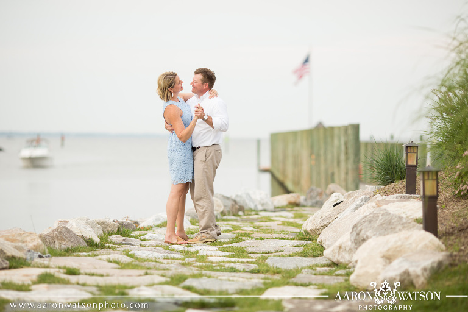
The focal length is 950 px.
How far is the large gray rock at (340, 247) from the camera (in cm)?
879.7
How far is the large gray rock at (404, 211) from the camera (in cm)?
909.4
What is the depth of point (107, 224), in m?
13.109
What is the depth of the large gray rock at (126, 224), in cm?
1407.0
